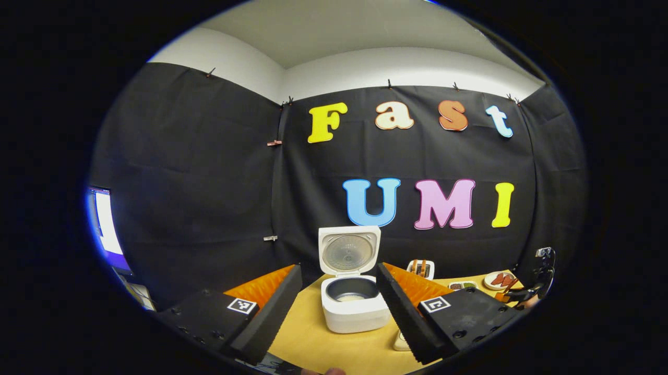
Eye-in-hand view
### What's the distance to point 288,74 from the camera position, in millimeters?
about 1309 mm

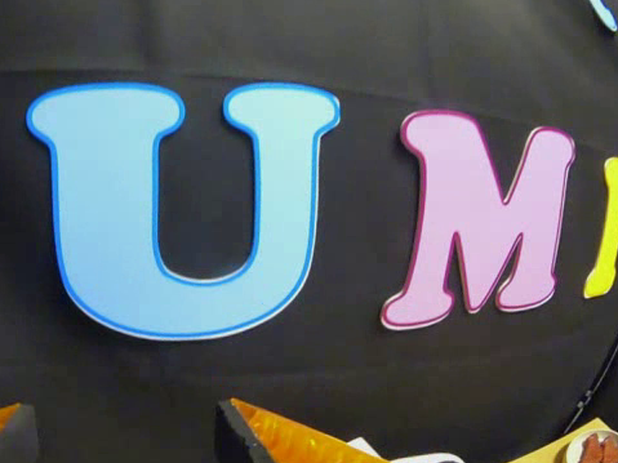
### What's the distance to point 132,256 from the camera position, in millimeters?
about 399 mm

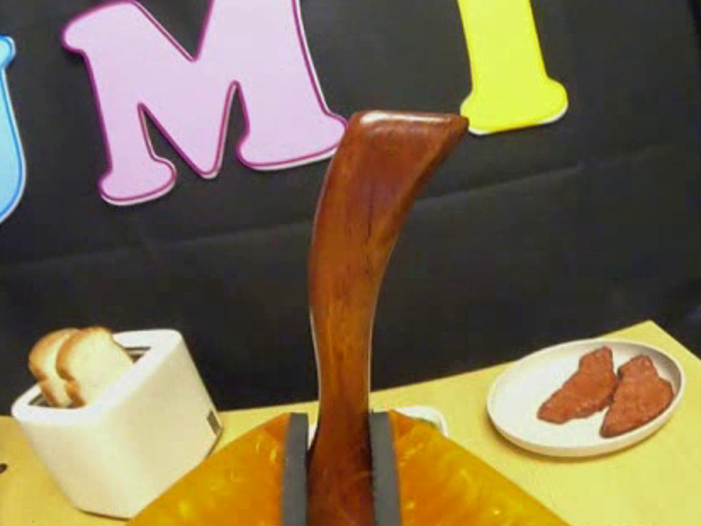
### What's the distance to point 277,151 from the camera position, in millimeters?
about 690 mm

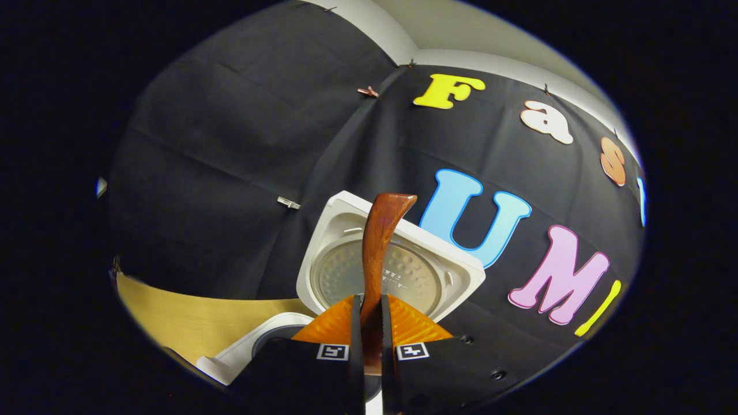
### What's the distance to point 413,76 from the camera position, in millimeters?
about 761 mm

